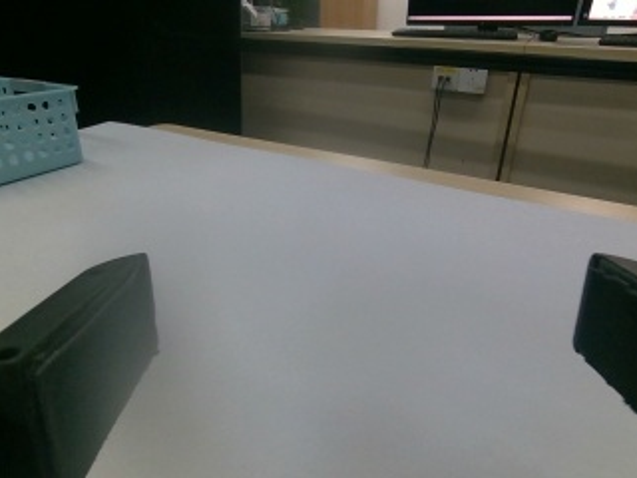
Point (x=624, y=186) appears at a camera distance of 1259 millimeters.
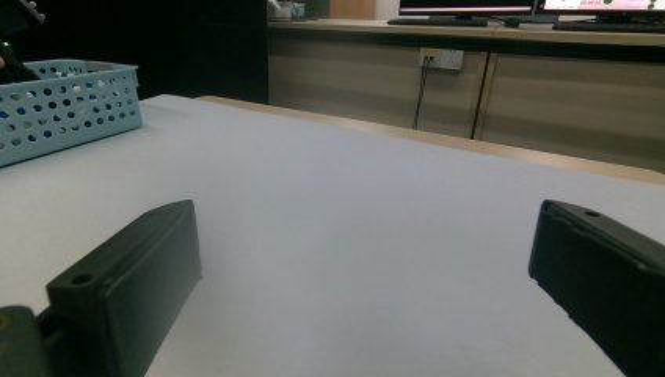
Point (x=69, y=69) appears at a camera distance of 542 millimeters.
